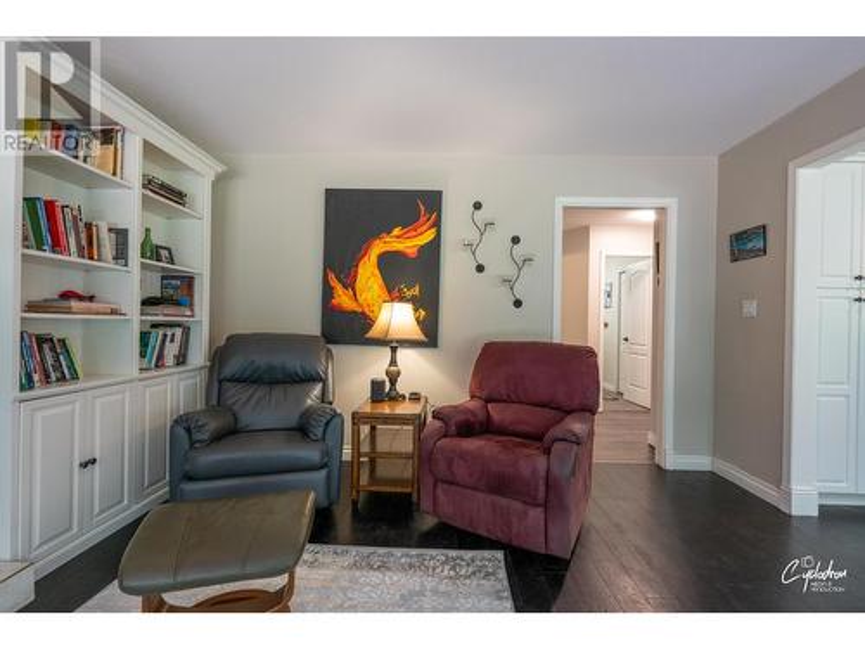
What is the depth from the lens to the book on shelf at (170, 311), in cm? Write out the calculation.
Edge pixels: (140, 309), (194, 312)
Physical span across the view ≈ 33.2 cm
Apparent span = √((194 − 140)² + (312 − 309)²) = 54 px
Focal length ≈ 430 px
Distance = focal length × physical span / apparent span = 430 × 33.2 / 54 = 264.4 cm
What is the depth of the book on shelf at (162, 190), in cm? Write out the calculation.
Edge pixels: (142, 178), (188, 202)
Physical span across the view ≈ 30.8 cm
Apparent span = √((188 − 142)² + (202 − 178)²) = 52 px
Distance = focal length × physical span / apparent span = 430 × 30.8 / 52 = 254.7 cm
